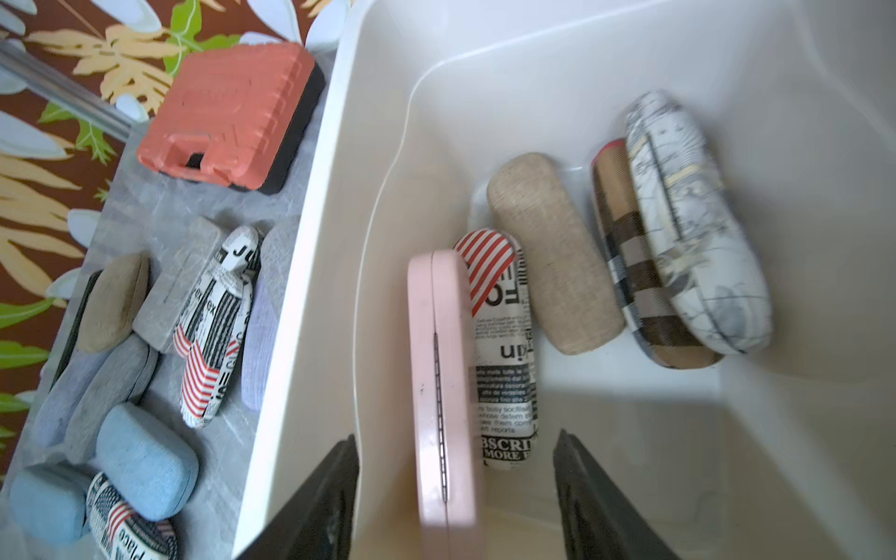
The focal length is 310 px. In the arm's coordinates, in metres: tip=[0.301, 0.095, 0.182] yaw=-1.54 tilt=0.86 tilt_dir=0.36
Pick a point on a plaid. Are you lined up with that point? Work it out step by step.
Plaid: pixel (664, 337)
Where the gripper would land, going straight down: (515, 425)
Gap right in the image ≈ 0.092 m
Gap up in the image ≈ 0.048 m
Image right, in the arm's axes = (cos(yaw), sin(yaw)) = (cos(-1.54), sin(-1.54)) = (0.031, -1.000)
Image up, in the arm's axes = (-sin(yaw), cos(yaw)) = (1.000, 0.031)
Move = gap right × image right + gap up × image up = 0.092 × (0.031, -1.000) + 0.048 × (1.000, 0.031) = (0.051, -0.091) m
Target = tip + move = (0.301, 0.095) + (0.051, -0.091) = (0.352, 0.004) m
Length of the move = √(0.051² + (-0.091)²) = 0.104 m
Lined up (within 0.02 m)? 0.104 ≥ 0.02, so no
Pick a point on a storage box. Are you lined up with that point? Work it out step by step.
Storage box: pixel (748, 453)
Where the gripper would land, going straight down: (515, 425)
Gap right in the image ≈ 0.129 m
Gap up in the image ≈ -0.011 m
Image right, in the arm's axes = (cos(yaw), sin(yaw)) = (cos(-1.54), sin(-1.54)) = (0.031, -1.000)
Image up, in the arm's axes = (-sin(yaw), cos(yaw)) = (1.000, 0.031)
Move = gap right × image right + gap up × image up = 0.129 × (0.031, -1.000) + (-0.011) × (1.000, 0.031) = (-0.007, -0.129) m
Target = tip + move = (0.301, 0.095) + (-0.007, -0.129) = (0.294, -0.034) m
Length of the move = √((-0.007)² + (-0.129)²) = 0.129 m
Lined up (within 0.02 m)? 0.129 ≥ 0.02, so no
